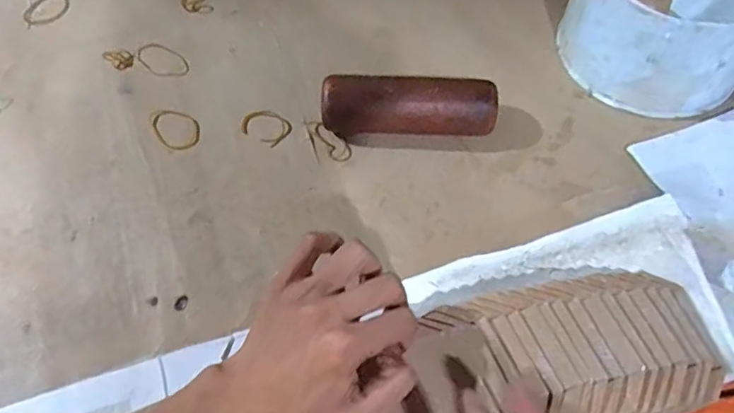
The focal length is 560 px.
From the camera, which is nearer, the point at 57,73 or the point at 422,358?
the point at 422,358

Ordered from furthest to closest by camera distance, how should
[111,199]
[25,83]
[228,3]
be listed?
[228,3], [25,83], [111,199]

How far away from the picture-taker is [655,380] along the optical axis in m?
0.366

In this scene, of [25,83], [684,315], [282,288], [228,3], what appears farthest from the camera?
[228,3]

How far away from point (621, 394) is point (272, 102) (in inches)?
14.25

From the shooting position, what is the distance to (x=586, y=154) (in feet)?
1.584

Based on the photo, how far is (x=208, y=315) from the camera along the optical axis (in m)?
0.404

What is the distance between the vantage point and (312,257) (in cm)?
34.4

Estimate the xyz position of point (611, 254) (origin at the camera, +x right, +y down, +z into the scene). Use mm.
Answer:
(192, 38, 437)

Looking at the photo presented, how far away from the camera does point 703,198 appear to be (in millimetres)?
462

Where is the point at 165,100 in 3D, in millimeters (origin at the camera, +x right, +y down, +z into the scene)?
(-182, -95, 501)

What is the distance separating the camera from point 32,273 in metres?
0.418

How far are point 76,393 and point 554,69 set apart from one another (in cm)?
49.1

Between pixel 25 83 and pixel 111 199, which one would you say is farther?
pixel 25 83

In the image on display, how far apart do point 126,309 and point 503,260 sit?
11.22 inches

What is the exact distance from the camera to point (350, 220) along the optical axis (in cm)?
45.0

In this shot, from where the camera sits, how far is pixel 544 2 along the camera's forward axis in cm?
58.8

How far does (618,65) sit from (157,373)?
444 mm

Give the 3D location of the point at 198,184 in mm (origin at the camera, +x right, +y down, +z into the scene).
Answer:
(-139, -18, 458)

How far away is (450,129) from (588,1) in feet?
0.543

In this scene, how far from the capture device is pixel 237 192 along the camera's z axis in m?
0.458

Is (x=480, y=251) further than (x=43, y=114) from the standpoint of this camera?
No

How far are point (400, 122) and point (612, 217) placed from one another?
0.620 ft
